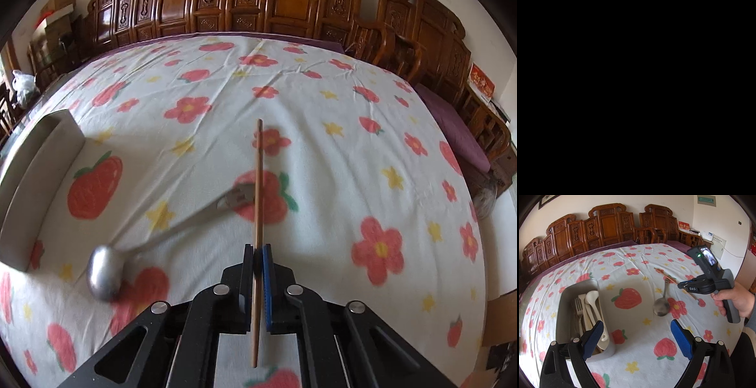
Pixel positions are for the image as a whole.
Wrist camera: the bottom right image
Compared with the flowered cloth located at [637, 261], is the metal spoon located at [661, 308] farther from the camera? No
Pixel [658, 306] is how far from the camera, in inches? Along the camera's viewing axis, pixel [658, 306] is 8.8 inches out.
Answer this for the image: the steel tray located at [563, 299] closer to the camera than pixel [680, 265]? Yes
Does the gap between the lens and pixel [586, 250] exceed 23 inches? Yes
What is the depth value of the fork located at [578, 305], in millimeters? From the lens, the fork located at [578, 305] is about 220 millimeters away.
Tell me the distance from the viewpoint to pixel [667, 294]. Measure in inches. The z-distance from the camera to pixel [667, 294] is 10.3 inches.
